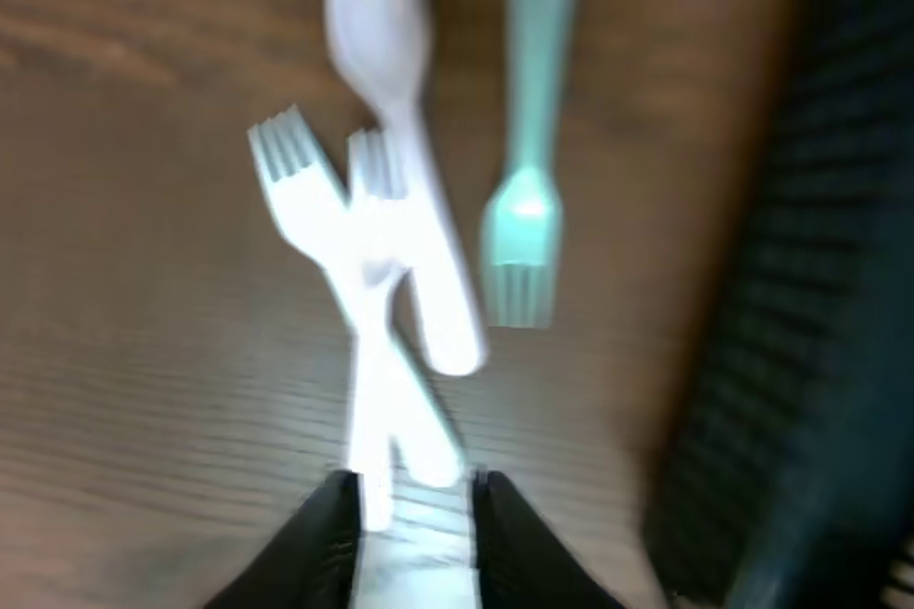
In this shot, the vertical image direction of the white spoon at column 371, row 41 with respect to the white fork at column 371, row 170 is up.
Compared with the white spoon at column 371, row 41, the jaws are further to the right in the image.
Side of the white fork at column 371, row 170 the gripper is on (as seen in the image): right
